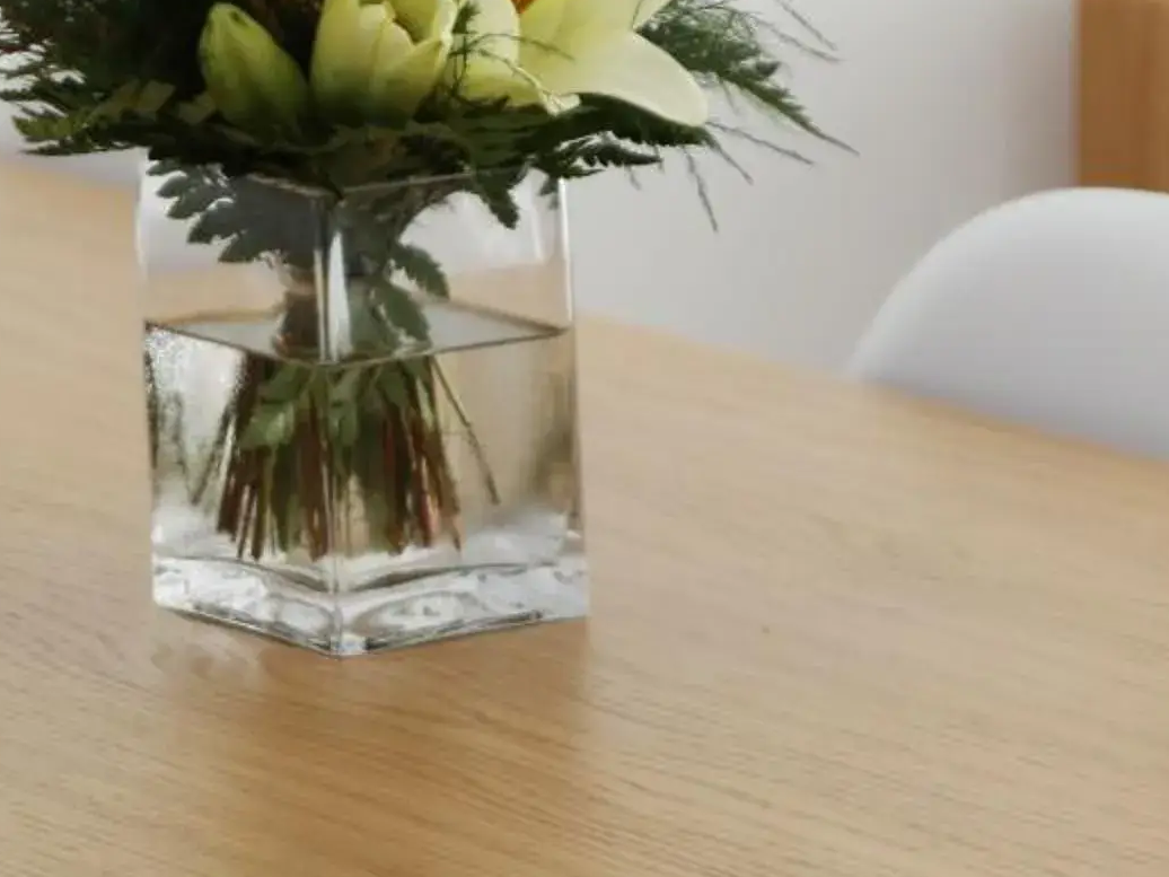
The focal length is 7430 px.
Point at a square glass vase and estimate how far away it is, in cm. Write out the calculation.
Location: (360, 405)
Endpoints: (275, 182), (448, 634)
Size in pixels = sqrt((448 - 275)^2 + (634 - 182)^2) = 484 px
Real size: about 17.9 cm
Depth = focal length * real size / size in pixels = 7430 * 17.9 / 484 = 274.8 cm
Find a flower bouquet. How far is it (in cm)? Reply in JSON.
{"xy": [343, 121], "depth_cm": 269.0}
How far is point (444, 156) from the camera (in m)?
2.710
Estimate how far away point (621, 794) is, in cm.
257.8
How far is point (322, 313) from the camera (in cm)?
272.9
